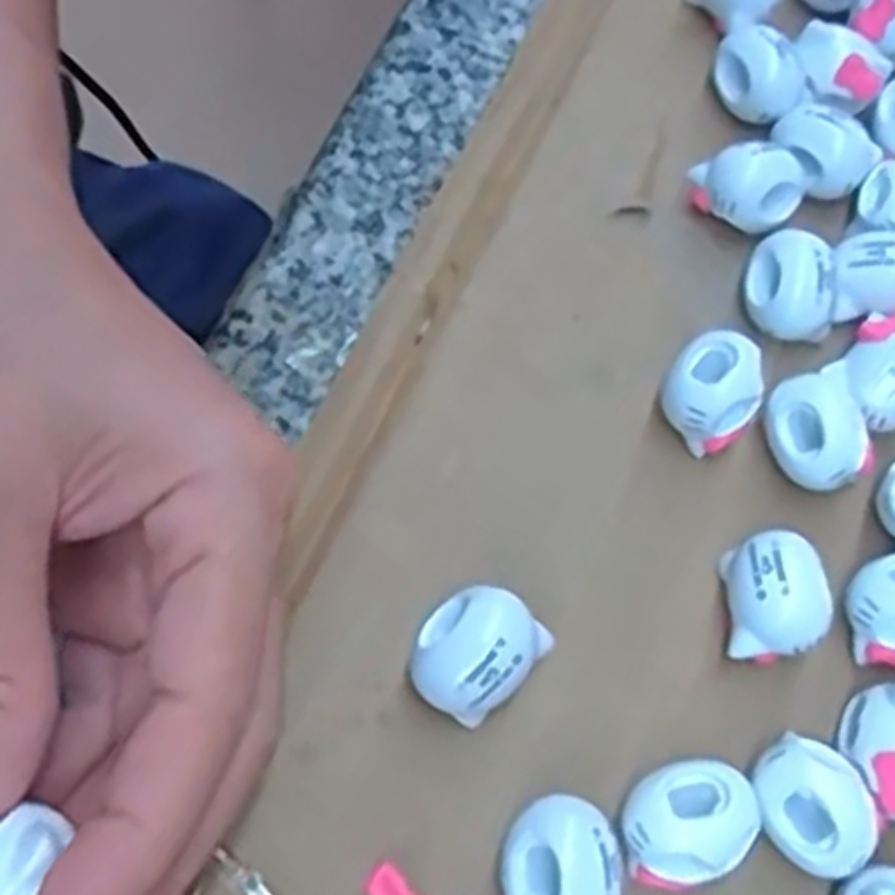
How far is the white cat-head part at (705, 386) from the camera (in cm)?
26.7
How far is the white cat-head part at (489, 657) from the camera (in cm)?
23.6
